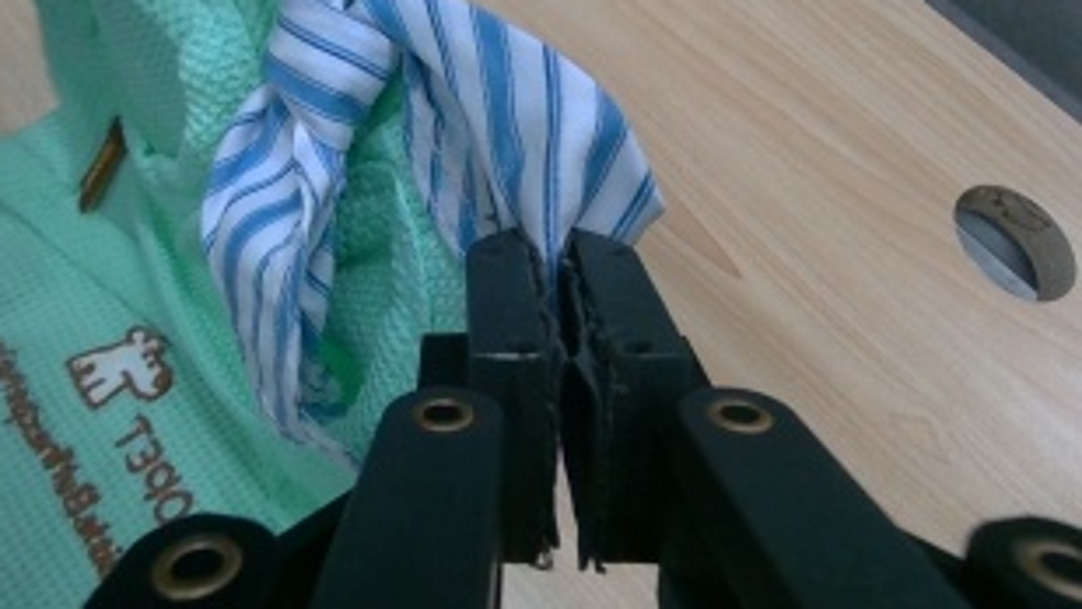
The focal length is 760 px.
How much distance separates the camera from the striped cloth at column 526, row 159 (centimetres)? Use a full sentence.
From the lens, the striped cloth at column 526, row 159 is about 9.5 cm away.

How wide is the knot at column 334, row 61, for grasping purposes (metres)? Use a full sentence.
From the image, the width of the knot at column 334, row 61 is estimated at 0.016 m.

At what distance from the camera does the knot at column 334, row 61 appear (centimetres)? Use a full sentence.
From where the picture was taken, the knot at column 334, row 61 is about 10.1 cm away.

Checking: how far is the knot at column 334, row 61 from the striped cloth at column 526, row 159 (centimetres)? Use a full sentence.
The knot at column 334, row 61 and the striped cloth at column 526, row 159 sit about 2.9 cm from each other.

